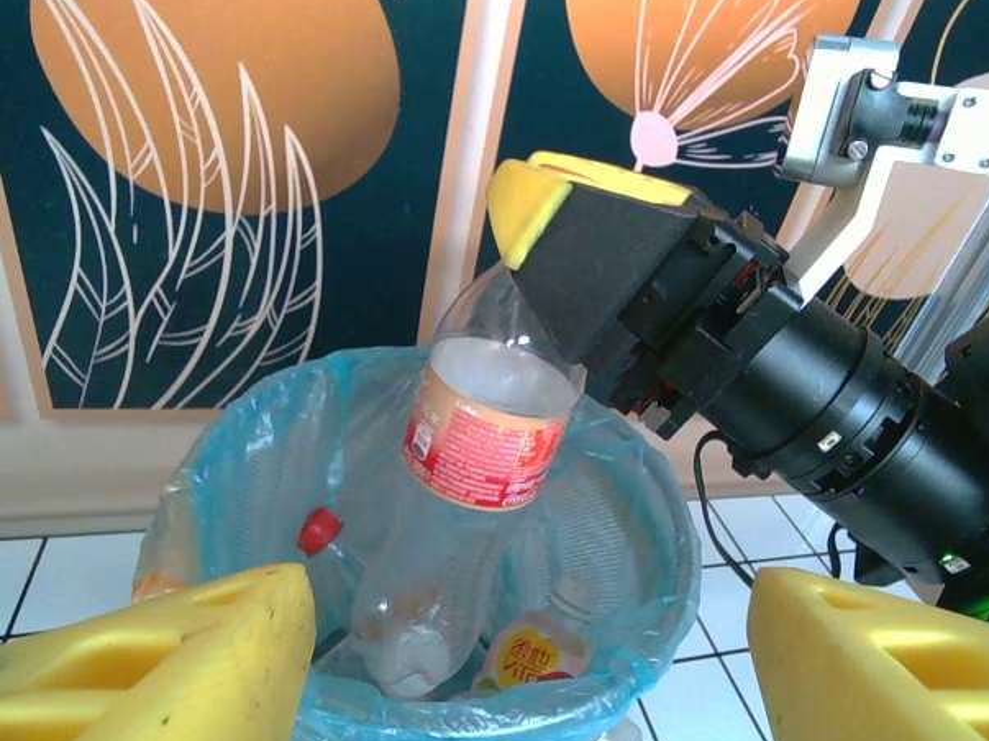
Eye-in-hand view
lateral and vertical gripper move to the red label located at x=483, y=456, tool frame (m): left: 0.02, down: 0.07
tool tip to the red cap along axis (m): 0.27
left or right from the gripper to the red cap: left
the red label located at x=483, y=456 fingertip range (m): 0.15
